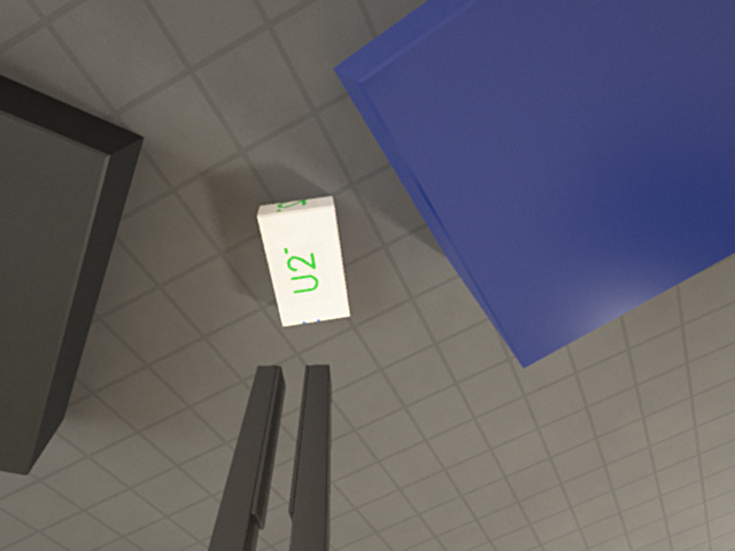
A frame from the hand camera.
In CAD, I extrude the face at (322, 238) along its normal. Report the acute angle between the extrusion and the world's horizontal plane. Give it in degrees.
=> 90 deg.
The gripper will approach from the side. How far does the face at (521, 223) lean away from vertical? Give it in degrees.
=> 90 deg.
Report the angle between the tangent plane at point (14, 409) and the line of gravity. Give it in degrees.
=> 90 deg.
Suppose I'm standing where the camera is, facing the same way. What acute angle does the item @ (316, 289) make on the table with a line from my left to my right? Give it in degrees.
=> 84 deg.
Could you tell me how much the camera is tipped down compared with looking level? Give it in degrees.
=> 61 deg.
